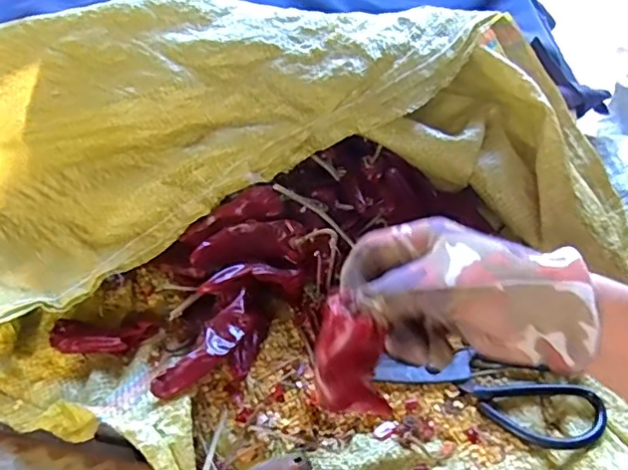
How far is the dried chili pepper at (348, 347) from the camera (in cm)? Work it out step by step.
Edges: (338, 292), (348, 411)
Real span ≈ 6.4 cm
Span in the image = √((348 - 338)² + (411 - 292)²) = 119 px
Focal length ≈ 570 px
Distance = focal length · real span / span in the image = 570 · 6.4 / 119 = 30.7 cm
